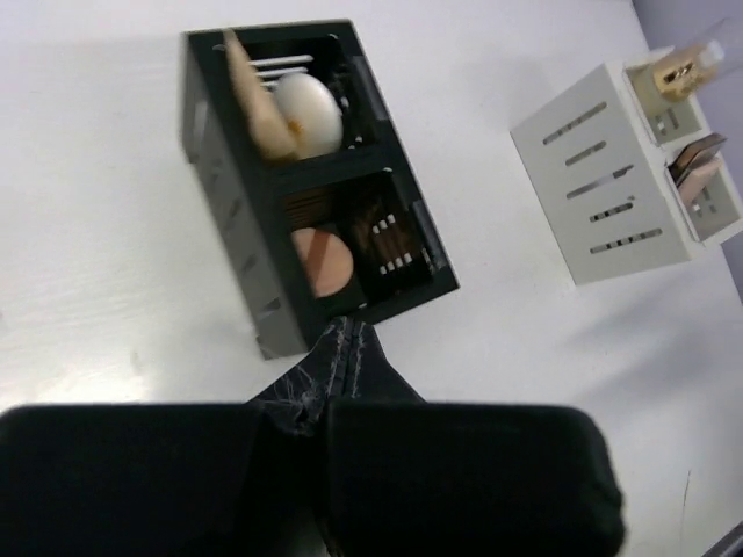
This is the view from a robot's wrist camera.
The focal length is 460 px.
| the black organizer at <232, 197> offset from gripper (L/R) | left by 78 mm |
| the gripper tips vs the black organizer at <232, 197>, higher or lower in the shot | lower |
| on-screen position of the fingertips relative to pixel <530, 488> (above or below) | above |
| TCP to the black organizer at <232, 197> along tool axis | 129 mm |
